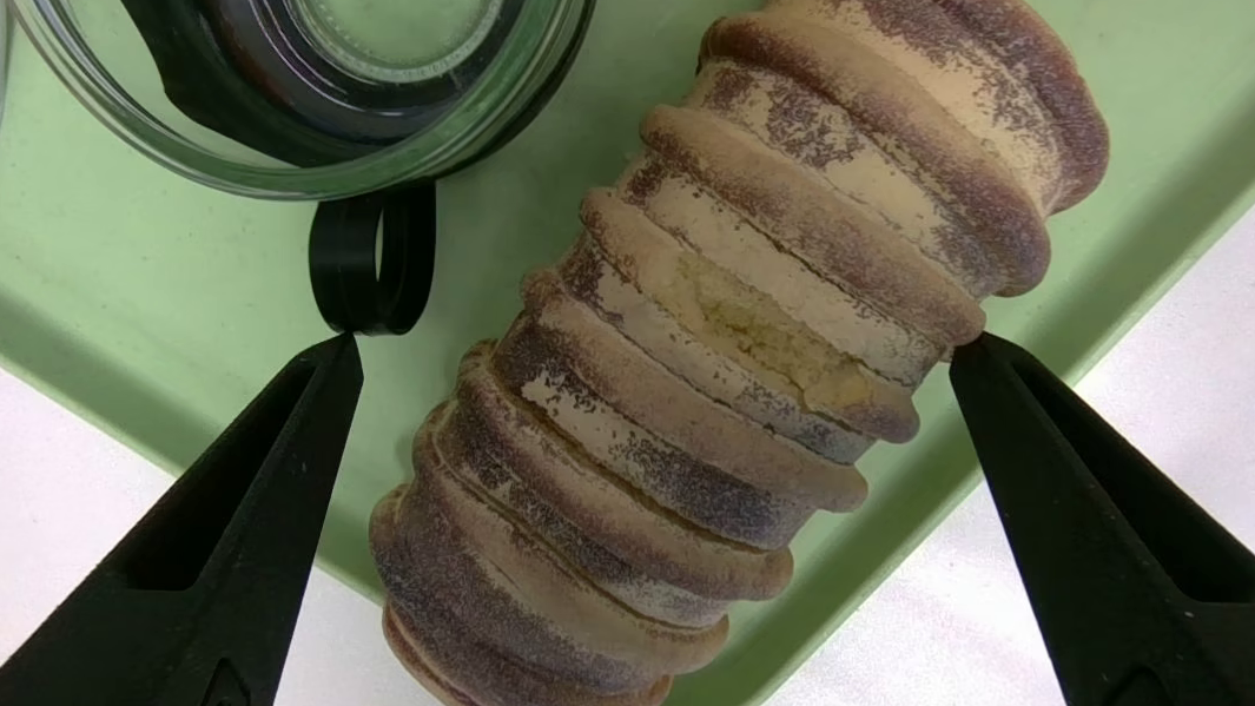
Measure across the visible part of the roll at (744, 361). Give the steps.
True span ≈ 5.7 cm
Edge pixels: (580, 229), (862, 456)
Span in the image = √((862 − 580)² + (456 − 229)²) = 362 px
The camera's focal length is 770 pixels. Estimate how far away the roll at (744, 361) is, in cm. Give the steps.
Distance from the camera = focal length × true span ÷ span in the image = 770 × 5.7 ÷ 362 = 12.1 cm
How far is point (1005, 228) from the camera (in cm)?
10.7
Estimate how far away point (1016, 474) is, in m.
0.10
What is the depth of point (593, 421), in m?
0.12
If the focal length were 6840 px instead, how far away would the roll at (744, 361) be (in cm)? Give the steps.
Distance from the camera = focal length × true span ÷ span in the image = 6840 × 5.7 ÷ 362 = 107.7 cm
